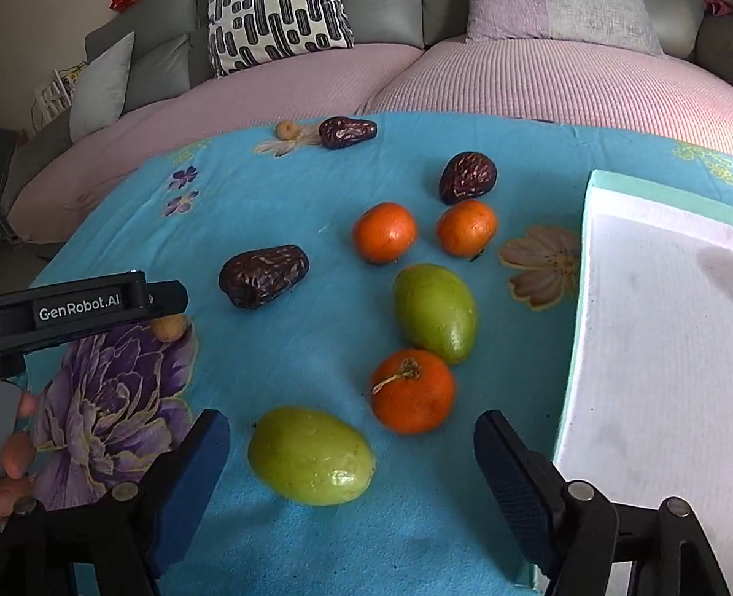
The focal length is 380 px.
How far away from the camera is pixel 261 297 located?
0.211 metres

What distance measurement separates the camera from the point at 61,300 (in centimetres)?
10.3

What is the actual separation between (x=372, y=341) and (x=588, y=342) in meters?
0.108

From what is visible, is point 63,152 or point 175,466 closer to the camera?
point 175,466

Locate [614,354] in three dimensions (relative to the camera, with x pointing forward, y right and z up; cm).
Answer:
(15.0, 11.8, -2.5)

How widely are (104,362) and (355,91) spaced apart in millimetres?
526

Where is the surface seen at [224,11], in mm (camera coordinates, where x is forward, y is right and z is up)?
(704, -348, 736)

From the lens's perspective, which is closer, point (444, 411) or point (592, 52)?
point (444, 411)

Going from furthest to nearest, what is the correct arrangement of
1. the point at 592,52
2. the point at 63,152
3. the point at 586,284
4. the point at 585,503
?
the point at 63,152
the point at 592,52
the point at 586,284
the point at 585,503

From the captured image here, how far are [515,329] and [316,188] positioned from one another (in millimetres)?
198

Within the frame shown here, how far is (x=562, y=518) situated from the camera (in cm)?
6.3

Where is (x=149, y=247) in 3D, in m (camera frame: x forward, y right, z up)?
(0.304, -0.199, 0.048)

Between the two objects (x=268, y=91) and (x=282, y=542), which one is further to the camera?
(x=268, y=91)

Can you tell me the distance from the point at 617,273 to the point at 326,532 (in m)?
0.197

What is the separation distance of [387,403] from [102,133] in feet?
4.458

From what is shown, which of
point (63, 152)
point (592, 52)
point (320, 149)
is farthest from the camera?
point (63, 152)

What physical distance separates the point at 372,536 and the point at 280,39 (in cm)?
92.7

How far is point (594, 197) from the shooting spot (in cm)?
20.8

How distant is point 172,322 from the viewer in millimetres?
211

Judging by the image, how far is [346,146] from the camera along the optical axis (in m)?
0.345

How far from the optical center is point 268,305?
0.222m

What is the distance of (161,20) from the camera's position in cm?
95.1

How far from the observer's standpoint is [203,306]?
0.234 metres
